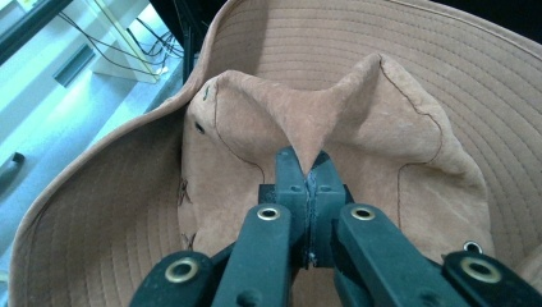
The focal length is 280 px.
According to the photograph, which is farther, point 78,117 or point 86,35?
point 78,117

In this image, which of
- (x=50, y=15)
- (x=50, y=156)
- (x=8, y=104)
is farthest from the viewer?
(x=50, y=156)

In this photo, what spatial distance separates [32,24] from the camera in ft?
2.570

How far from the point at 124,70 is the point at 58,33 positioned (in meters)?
0.500

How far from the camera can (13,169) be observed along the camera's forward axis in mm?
1485

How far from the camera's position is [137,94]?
1.582 m

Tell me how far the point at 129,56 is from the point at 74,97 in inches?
22.24

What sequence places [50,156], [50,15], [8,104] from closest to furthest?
[50,15] < [8,104] < [50,156]

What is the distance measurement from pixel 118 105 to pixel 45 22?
0.796 metres

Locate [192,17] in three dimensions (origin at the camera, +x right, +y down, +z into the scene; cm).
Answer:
(-34.0, -58.9, 119.1)

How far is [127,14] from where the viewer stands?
132.0cm

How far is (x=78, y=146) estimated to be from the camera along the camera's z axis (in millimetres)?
1472

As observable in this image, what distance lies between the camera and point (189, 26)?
1.231m

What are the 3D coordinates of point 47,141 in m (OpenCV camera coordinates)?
(-1.251, -0.070, 1.542)

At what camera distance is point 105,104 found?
63.04 inches

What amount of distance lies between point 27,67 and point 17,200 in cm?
72.2

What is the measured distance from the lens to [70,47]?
116.9 centimetres

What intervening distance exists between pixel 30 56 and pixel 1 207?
82.1 centimetres

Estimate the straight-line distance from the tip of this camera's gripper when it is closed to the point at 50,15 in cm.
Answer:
104.8

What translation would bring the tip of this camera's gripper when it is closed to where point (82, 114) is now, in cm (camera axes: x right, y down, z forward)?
(-110.4, -23.5, 148.3)

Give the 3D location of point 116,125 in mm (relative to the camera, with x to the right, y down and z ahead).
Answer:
(-830, -149, 1486)

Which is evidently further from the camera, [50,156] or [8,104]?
[50,156]

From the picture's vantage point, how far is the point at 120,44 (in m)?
1.349

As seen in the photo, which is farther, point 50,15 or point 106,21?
point 106,21

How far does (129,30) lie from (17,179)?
3.224ft
